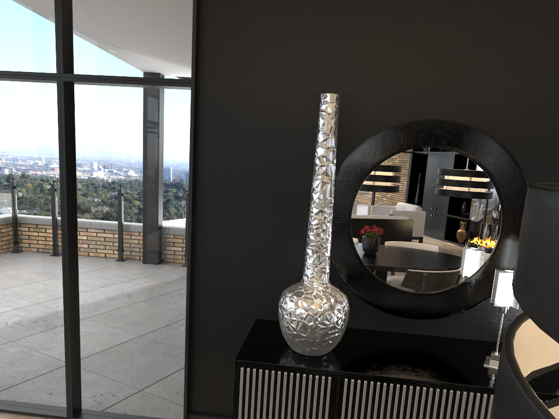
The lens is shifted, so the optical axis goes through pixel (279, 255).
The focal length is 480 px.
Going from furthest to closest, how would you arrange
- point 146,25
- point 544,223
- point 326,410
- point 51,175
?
point 51,175
point 146,25
point 326,410
point 544,223

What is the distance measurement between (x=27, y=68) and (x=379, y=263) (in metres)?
2.21

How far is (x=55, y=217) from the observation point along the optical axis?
110 inches

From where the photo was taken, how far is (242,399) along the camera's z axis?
223 cm

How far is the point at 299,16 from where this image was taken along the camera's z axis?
2444mm

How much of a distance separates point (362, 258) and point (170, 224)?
1089 mm

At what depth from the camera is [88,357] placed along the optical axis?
116 inches

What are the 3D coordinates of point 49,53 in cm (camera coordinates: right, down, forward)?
(-125, -110, 262)

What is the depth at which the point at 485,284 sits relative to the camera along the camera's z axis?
101 inches

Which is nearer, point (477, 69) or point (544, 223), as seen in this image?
point (544, 223)

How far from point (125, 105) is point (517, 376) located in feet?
8.90

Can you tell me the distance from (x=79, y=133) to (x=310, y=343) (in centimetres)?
172

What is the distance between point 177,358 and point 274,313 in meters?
0.66

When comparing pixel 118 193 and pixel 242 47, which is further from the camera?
pixel 118 193

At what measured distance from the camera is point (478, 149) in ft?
8.00

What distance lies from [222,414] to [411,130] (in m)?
1.96

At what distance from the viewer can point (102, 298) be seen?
2.86 m

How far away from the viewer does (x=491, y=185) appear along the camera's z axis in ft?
8.12

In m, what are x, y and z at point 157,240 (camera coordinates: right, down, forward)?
(-0.70, -0.09, 2.76)

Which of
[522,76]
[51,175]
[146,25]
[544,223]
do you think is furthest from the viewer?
[51,175]

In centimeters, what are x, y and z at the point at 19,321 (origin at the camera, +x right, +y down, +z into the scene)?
(-159, 40, 295)

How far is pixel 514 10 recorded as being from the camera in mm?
2326

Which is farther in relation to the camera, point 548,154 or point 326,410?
point 548,154
